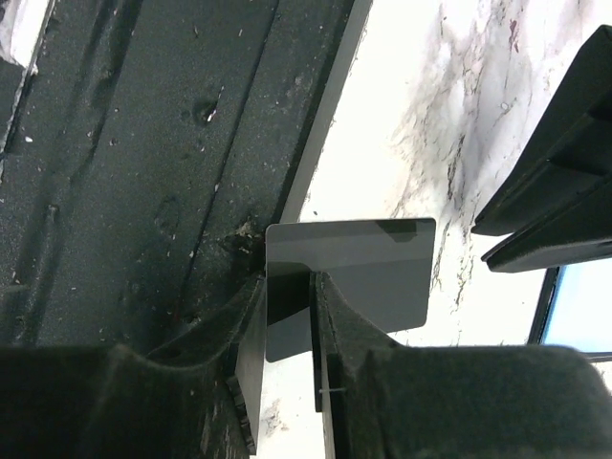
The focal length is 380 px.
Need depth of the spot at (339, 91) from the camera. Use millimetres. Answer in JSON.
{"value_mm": 144}
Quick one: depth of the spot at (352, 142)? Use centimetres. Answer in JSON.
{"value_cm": 15.1}
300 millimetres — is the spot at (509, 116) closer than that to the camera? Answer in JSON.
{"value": true}
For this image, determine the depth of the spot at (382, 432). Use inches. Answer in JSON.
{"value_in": 1.2}
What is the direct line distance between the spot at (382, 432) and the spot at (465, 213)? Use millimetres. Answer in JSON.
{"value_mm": 170}
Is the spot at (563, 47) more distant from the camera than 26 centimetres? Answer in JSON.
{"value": false}
